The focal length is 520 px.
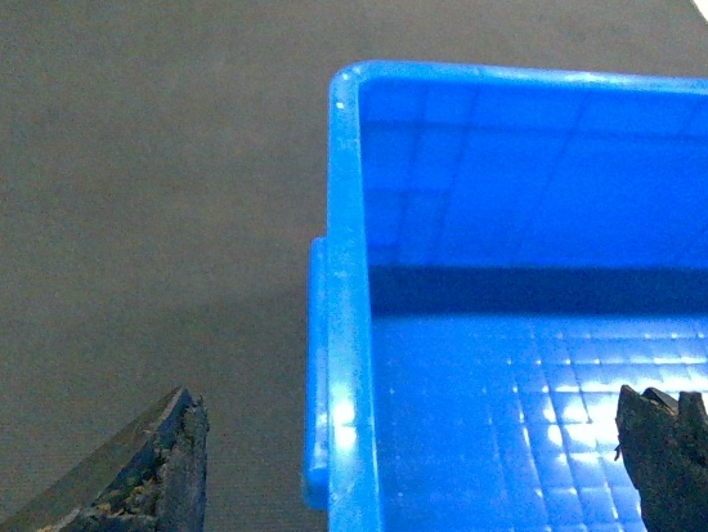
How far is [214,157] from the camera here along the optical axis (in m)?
0.50

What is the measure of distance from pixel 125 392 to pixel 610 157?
1.103 feet

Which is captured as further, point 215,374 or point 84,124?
point 84,124

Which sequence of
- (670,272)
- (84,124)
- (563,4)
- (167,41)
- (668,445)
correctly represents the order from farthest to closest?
1. (563,4)
2. (167,41)
3. (84,124)
4. (670,272)
5. (668,445)

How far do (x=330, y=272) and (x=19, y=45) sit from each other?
2.011 ft

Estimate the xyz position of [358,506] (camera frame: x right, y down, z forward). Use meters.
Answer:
(0.001, 0.066, 0.138)

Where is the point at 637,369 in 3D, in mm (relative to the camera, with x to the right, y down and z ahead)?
(201, 73, 357)

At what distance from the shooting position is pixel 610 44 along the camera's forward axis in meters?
0.73

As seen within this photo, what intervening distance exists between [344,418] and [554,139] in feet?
0.74

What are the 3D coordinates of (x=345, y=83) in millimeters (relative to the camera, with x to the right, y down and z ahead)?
(-4, -93, 270)

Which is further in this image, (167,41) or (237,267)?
(167,41)

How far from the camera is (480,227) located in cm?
35.6

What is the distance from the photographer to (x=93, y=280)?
392 millimetres

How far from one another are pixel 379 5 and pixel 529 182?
0.54m

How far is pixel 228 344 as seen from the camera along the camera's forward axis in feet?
1.18

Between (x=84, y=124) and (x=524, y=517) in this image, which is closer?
(x=524, y=517)

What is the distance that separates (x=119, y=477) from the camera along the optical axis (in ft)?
0.23

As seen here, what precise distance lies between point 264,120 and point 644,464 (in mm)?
516

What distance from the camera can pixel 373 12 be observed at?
0.75 m

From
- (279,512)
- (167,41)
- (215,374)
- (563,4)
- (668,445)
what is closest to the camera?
(668,445)

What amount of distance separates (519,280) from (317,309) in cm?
24.0

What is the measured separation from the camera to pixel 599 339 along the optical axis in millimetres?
371

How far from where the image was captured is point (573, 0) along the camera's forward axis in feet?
2.72
